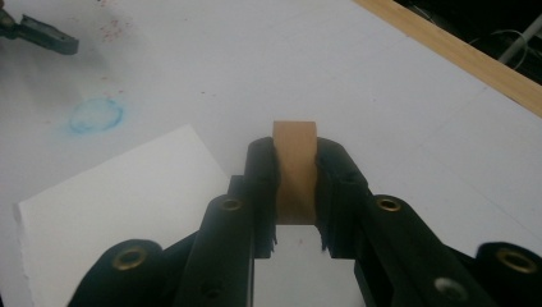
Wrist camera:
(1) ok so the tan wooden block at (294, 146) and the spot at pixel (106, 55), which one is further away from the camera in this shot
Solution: The spot at pixel (106, 55)
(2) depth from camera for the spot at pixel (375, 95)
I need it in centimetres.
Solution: 31.0 centimetres
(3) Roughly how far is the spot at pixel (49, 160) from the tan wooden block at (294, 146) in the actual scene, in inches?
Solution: 9.5 inches
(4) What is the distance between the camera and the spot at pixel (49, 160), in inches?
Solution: 9.4 inches
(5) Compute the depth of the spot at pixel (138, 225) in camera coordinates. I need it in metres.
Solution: 0.212 metres
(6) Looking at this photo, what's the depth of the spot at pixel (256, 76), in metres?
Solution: 0.314 metres
